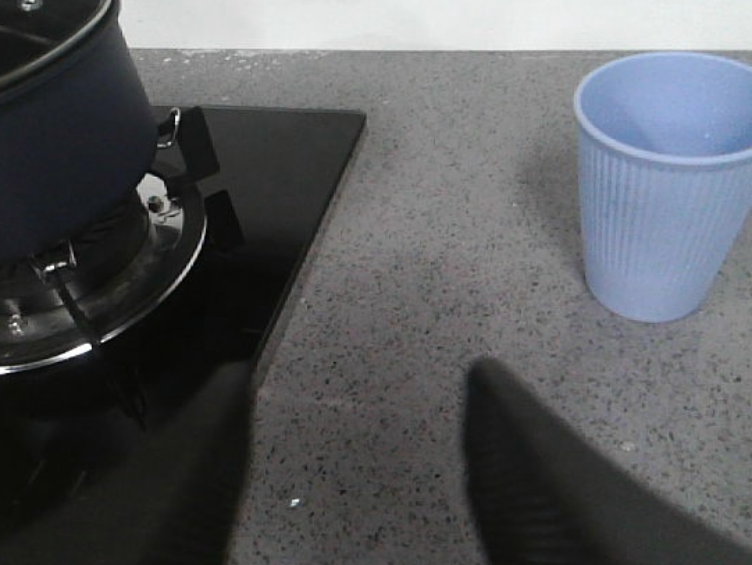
1. Does forward motion of 10 cm put the gripper's fingertips on the near side of the point level with the pale blue ribbed cup?
(A) Yes (B) No
(A)
2. in this photo, which way does the pale blue ribbed cup have to slide to end up at the pot seen at <11, 170>: right or left?
(A) right (B) left
(B)
